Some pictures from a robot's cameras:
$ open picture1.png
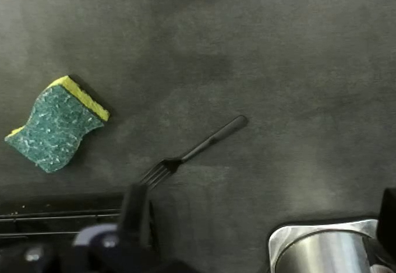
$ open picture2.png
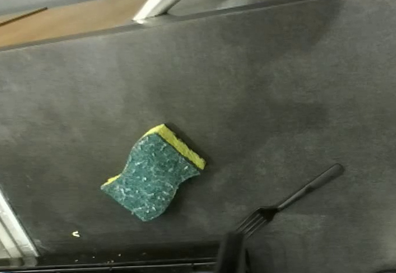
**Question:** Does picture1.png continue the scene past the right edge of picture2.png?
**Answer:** yes

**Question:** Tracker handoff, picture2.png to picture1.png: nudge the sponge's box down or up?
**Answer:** up

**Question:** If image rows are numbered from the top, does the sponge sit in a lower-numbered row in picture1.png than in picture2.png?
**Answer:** yes

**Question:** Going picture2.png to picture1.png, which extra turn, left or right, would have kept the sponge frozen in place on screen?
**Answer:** left

